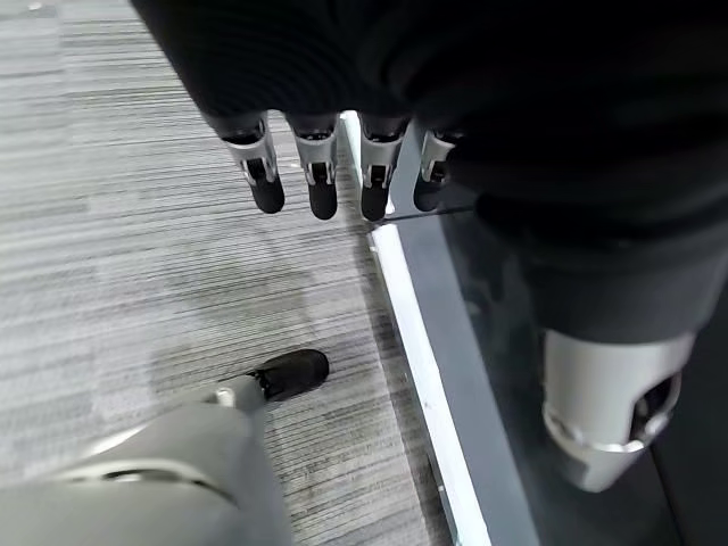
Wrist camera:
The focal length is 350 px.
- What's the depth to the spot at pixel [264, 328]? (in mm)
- 589 millimetres.
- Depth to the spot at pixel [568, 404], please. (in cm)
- 8.1 centimetres.
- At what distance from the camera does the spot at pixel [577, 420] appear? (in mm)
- 83 millimetres.
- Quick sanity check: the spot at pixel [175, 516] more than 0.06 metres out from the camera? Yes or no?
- Yes.
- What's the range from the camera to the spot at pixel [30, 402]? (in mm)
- 497 millimetres.
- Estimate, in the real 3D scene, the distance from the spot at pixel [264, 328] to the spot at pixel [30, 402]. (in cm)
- 33.1 centimetres.
